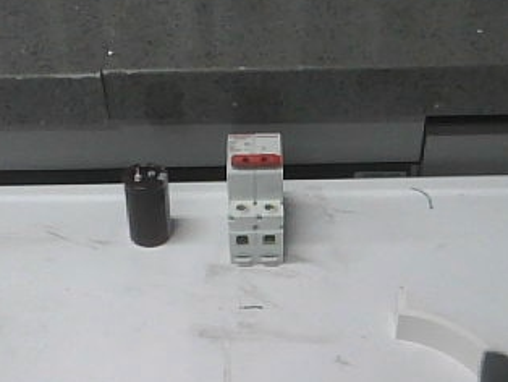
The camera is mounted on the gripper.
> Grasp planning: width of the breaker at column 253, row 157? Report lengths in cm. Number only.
3.4
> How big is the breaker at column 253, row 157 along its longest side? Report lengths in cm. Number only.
8.3
